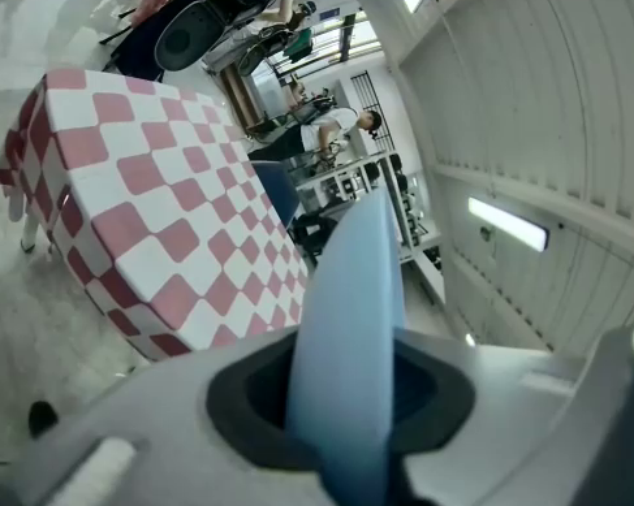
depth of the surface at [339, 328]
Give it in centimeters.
Approximately 9 centimeters.
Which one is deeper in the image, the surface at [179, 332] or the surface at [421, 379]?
That would be the surface at [179, 332].
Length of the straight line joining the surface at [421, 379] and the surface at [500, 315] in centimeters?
My estimate is 369 centimeters.
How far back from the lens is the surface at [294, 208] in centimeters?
It's about 108 centimeters away.
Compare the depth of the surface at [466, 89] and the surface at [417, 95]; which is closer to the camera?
The surface at [466, 89] is nearer.
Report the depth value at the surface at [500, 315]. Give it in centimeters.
The camera is 230 centimeters from the surface at [500, 315].
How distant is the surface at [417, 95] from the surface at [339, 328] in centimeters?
Roughly 406 centimeters.
